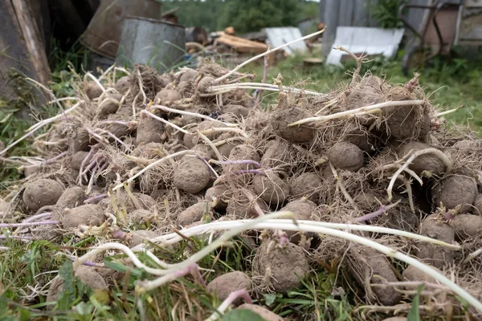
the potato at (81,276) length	0.075 m
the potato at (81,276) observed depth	0.765 m
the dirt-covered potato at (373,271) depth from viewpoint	0.758 m
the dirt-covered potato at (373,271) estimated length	0.094 m
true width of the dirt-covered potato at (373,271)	0.048 m
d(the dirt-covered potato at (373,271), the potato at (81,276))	0.388 m
